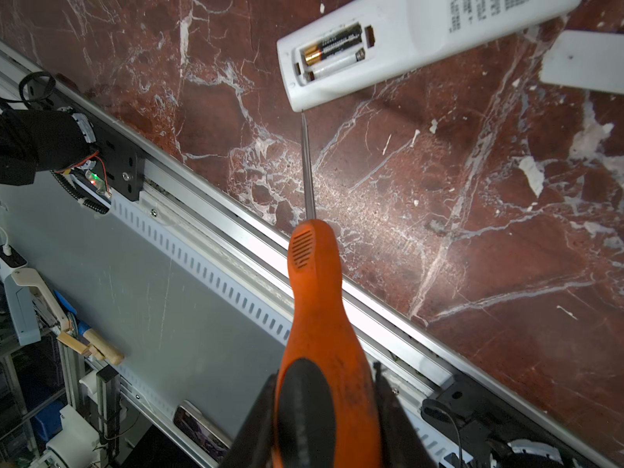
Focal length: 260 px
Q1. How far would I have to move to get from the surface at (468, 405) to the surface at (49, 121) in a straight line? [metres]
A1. about 0.524 metres

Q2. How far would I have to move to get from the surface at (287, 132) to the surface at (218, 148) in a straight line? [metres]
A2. about 0.085 metres

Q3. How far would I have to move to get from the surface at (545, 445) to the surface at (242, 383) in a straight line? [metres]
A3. about 0.359 metres

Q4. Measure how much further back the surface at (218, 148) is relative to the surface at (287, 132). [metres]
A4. about 0.039 metres

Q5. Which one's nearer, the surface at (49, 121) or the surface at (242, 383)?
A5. the surface at (49, 121)

